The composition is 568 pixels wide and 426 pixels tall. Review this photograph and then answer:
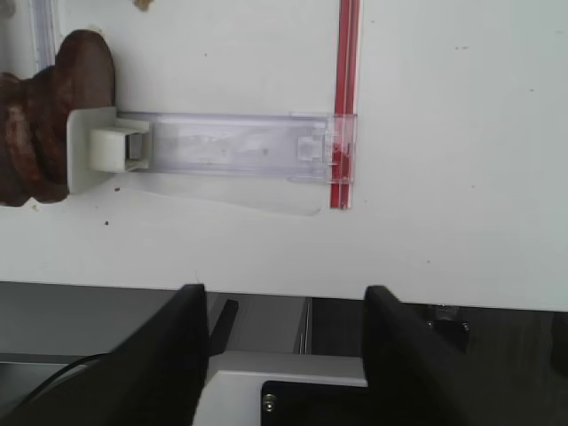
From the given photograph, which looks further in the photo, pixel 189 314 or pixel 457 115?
pixel 457 115

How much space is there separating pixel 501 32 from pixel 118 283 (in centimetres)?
25.9

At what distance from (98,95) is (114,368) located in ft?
0.552

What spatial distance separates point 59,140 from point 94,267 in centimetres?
9.9

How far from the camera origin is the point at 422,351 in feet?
0.276

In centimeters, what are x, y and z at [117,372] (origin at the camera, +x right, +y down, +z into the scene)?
(-3.0, 3.0, 7.7)

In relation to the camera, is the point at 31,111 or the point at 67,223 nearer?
the point at 31,111

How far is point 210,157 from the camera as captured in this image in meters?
0.247

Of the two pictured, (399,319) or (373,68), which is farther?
(373,68)

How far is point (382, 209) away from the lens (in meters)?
0.249

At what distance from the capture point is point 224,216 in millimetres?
256

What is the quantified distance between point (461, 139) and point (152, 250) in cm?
19.0

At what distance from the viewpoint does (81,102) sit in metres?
0.196

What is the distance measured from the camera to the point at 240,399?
26.4cm

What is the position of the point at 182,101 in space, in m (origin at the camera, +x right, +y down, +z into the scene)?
(-0.058, -0.054, 0.241)

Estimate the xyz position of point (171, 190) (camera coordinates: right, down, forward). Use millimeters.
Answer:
(-67, -5, 254)

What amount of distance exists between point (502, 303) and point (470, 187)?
0.075 m

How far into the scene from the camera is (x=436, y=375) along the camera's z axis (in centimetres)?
7.5

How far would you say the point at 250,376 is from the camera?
261 millimetres

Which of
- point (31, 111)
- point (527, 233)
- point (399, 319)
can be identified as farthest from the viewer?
point (527, 233)

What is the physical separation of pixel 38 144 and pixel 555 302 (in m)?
0.289

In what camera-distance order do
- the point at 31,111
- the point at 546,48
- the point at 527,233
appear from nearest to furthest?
the point at 31,111 → the point at 546,48 → the point at 527,233

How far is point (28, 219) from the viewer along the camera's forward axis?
10.37 inches
